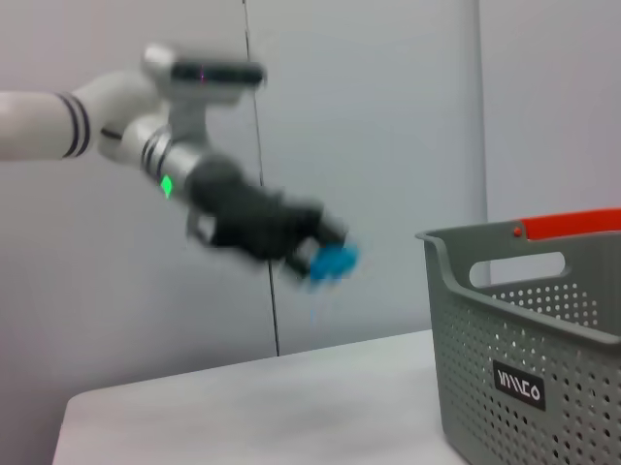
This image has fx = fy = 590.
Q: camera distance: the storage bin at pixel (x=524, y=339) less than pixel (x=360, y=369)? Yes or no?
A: Yes.
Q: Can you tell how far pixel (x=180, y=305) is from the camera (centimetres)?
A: 87 centimetres.
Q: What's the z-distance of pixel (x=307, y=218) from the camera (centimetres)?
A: 53 centimetres.
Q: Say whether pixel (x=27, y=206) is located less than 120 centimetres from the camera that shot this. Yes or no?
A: Yes.
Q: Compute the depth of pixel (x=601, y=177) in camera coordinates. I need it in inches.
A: 28 inches.
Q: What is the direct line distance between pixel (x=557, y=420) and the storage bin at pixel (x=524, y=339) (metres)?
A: 0.05 metres.
